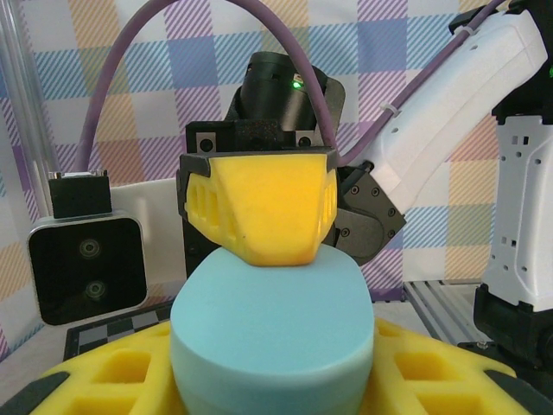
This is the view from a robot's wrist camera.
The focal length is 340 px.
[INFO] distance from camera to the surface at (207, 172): 99 mm.
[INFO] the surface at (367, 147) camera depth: 264 mm.
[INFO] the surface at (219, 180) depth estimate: 91 mm.
